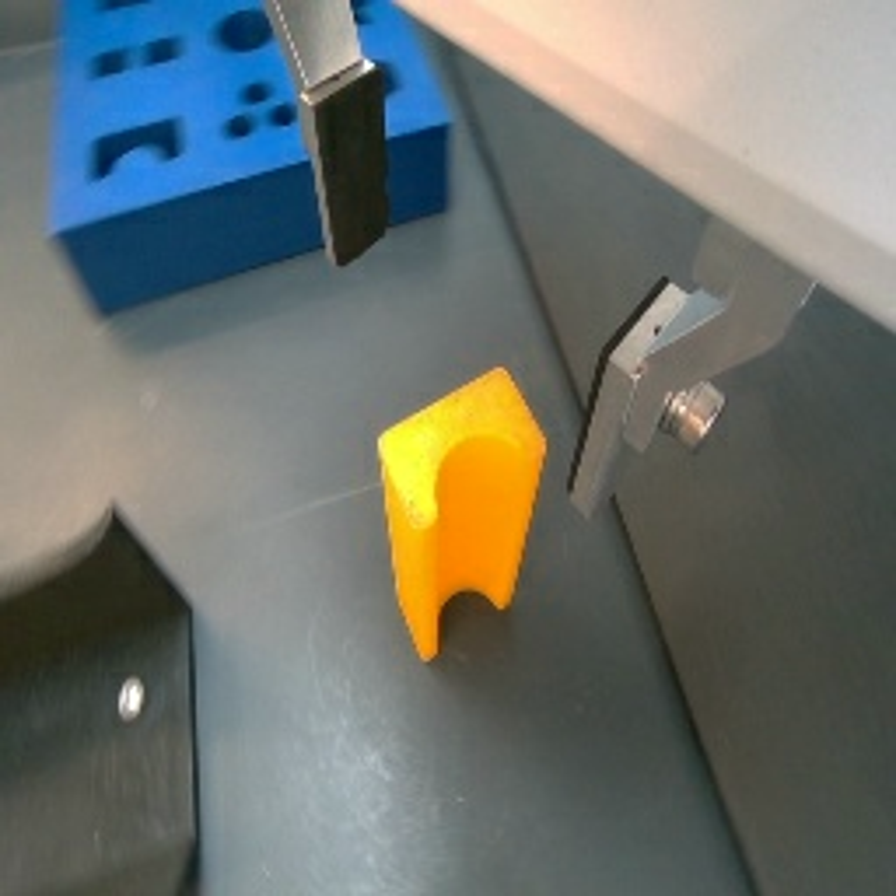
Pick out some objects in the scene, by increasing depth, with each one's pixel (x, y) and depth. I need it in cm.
orange plastic block: [460, 474]; 18.5 cm
blue block with holes: [180, 162]; 31.1 cm

